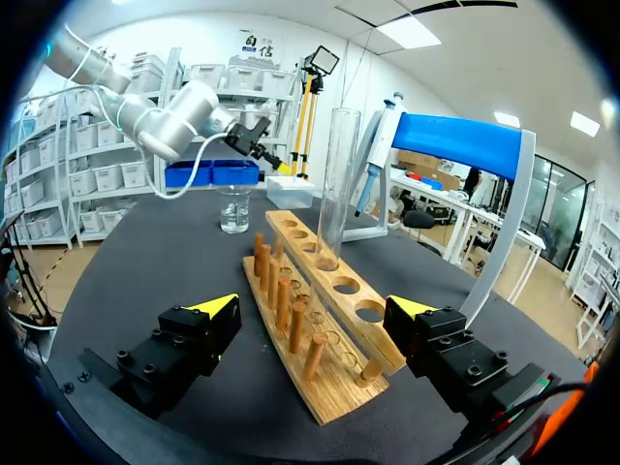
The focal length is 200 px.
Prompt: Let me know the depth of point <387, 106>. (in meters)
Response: 0.277

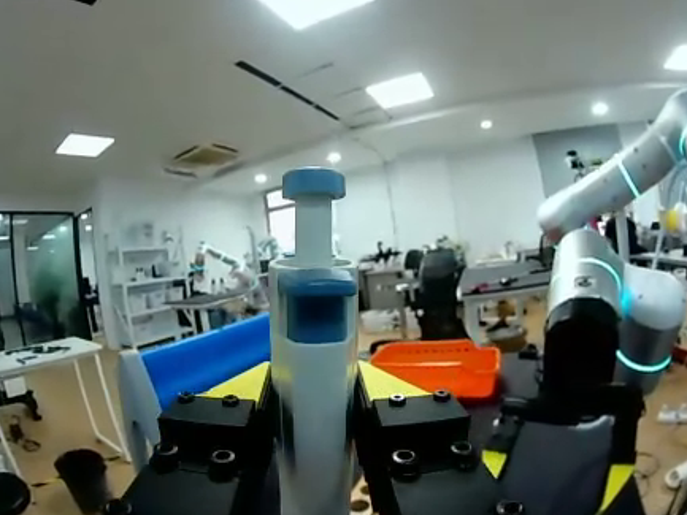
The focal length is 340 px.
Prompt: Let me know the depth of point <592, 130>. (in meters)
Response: 4.212

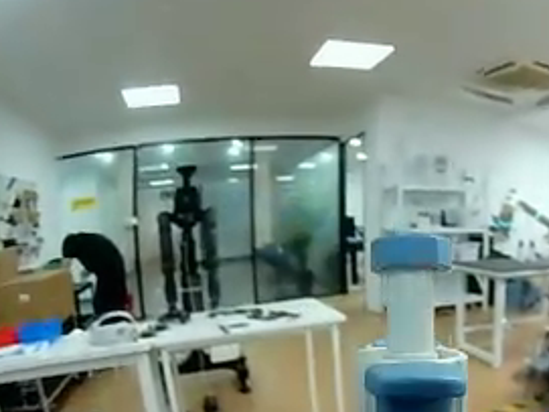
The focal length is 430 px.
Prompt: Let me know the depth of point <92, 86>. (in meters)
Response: 3.970

